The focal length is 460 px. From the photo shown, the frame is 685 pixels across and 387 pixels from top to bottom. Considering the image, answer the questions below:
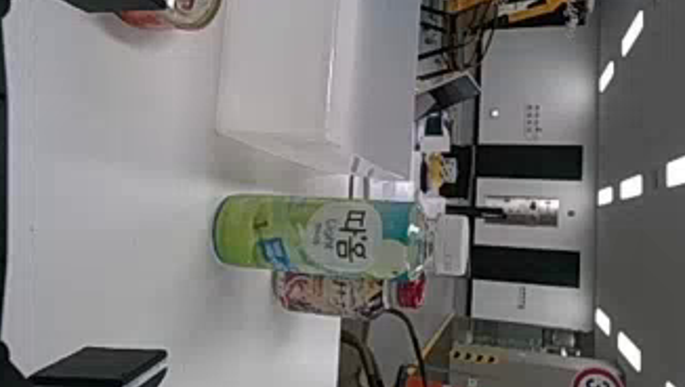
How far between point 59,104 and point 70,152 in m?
0.02

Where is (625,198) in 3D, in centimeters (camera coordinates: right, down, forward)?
(436.4, 8.7, 662.7)

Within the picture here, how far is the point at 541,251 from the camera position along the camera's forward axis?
884.3 centimetres

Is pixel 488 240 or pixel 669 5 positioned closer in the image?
pixel 669 5

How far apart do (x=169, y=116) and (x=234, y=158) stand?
0.07 m

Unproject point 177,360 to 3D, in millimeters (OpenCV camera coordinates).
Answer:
(-108, 110, 317)

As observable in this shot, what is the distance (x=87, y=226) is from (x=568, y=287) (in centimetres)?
972.3

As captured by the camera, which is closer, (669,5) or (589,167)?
(669,5)

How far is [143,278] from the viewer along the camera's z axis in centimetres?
28.6

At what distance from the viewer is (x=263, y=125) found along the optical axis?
319 mm

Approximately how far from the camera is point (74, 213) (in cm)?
24.2

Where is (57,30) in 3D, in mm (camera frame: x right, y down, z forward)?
(-134, -78, 227)

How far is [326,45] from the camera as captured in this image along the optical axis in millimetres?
301

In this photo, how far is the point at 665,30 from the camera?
16.911ft

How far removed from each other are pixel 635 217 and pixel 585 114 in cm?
325.7

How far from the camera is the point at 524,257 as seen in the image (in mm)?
8957

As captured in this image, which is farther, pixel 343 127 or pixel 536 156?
pixel 536 156

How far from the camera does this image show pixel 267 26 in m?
0.32

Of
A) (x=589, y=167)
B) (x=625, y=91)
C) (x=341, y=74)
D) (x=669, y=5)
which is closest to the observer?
(x=341, y=74)

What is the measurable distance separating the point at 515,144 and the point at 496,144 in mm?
379

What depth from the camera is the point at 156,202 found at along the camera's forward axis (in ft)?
0.96

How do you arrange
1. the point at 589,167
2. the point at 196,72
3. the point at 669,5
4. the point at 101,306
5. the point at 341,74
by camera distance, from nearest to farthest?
the point at 101,306, the point at 196,72, the point at 341,74, the point at 669,5, the point at 589,167

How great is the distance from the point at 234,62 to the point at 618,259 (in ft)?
25.86
